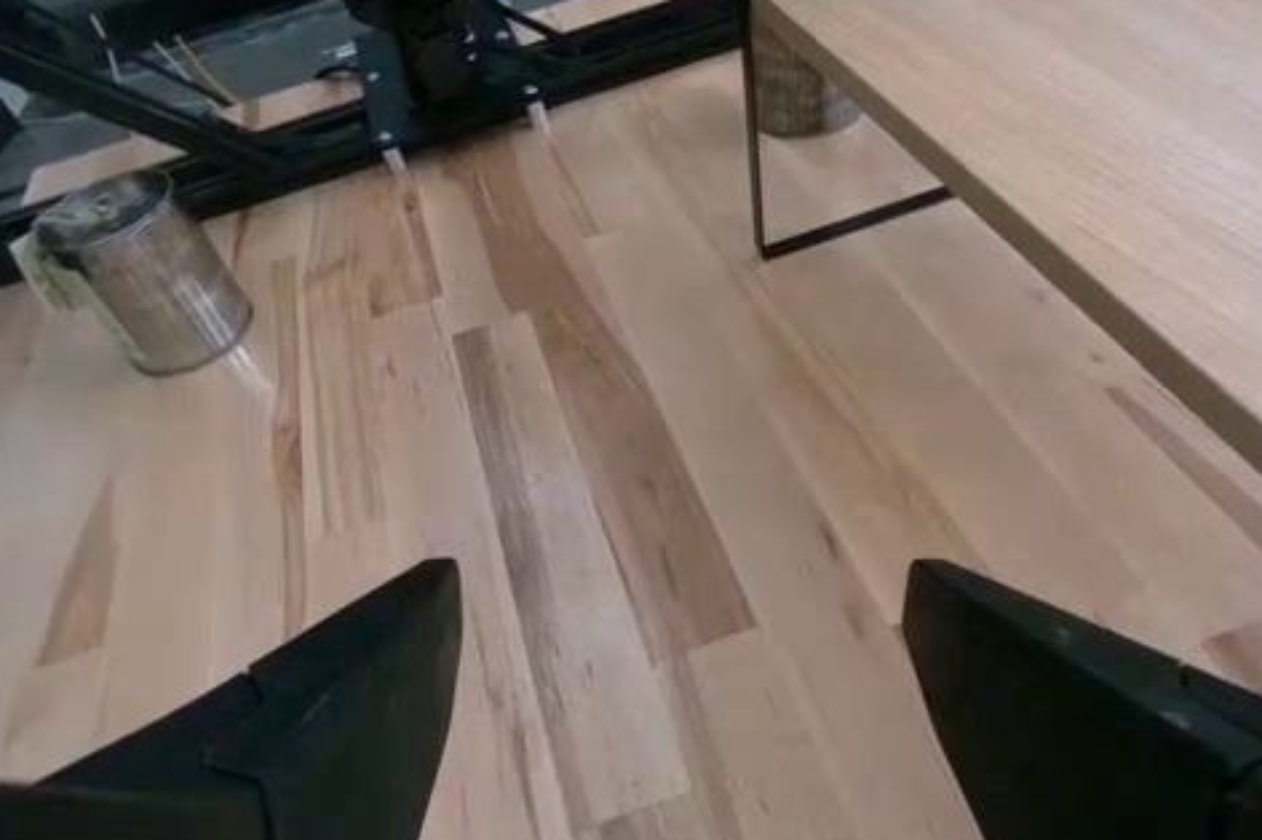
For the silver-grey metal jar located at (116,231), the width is 2.7 inches.
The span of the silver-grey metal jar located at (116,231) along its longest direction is 4.4 inches.
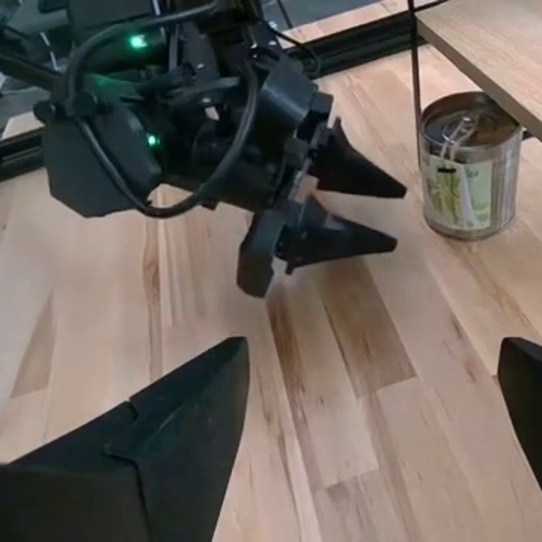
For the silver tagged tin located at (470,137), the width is 2.8 inches.
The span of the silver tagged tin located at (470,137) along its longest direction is 4.5 inches.
